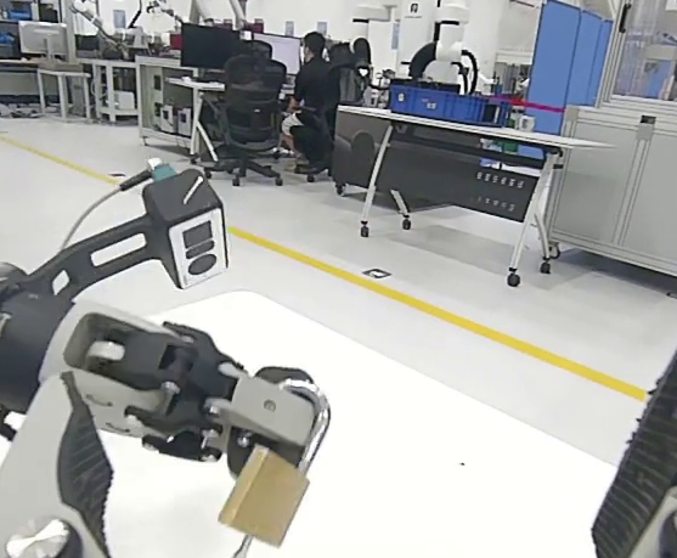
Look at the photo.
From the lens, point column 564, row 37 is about 7.34 m away.
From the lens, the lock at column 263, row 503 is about 0.24 m away.
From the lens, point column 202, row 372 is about 0.24 m away.
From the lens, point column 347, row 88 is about 5.34 m away.
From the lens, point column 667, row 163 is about 3.02 m away.
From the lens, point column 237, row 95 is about 5.28 m away.
